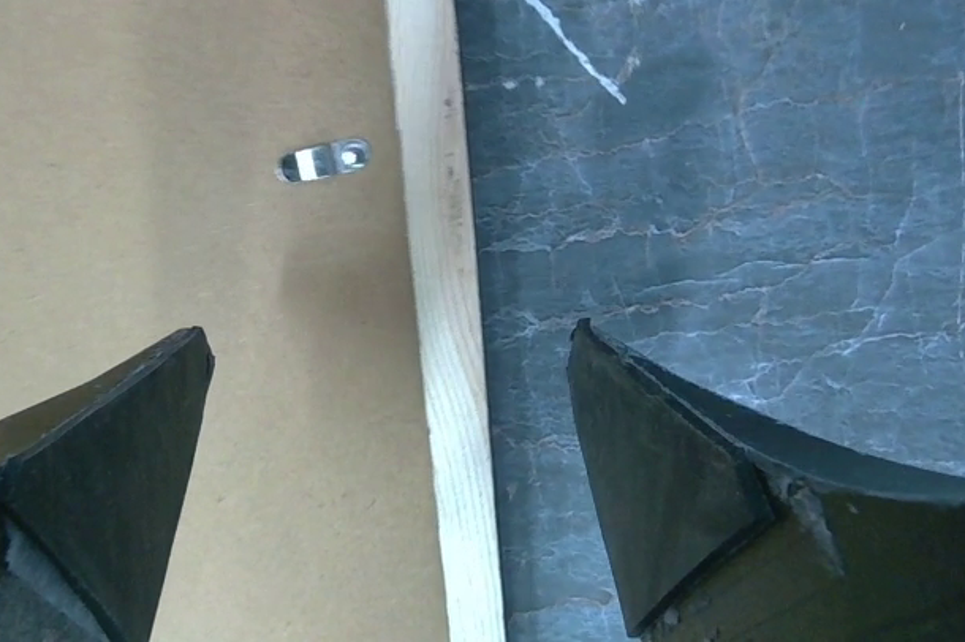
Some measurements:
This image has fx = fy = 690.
Prompt: How far forward until the jaws are level with the small metal clip @ (339, 158) (cm)? Format: JSON
Response: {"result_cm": 5.1}

Prompt: State the lateral offset of the small metal clip @ (339, 158) with respect to the gripper tips. (Unit: cm) Format: JSON Use signs: + is left.
Response: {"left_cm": 1.2}

Prompt: How far to go forward till I'm level with the brown backing board @ (40, 60) (cm)? Format: JSON
Response: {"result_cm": 7.5}

Prompt: What lateral offset do the fingertips have to make up to be aligned with the brown backing board @ (40, 60) (cm)? Format: JSON Use signs: + is left.
Response: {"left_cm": 9.2}

